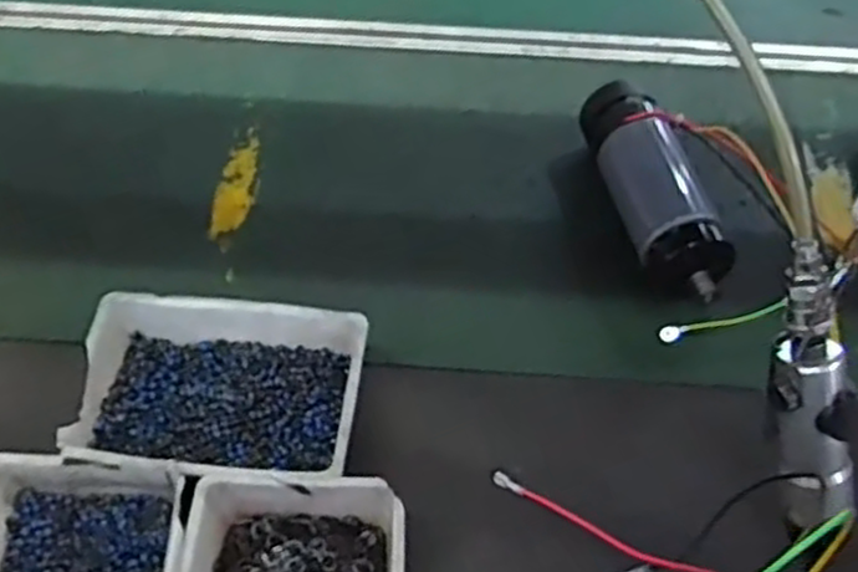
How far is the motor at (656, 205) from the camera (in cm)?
79.5
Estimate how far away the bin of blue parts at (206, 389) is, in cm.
66.1
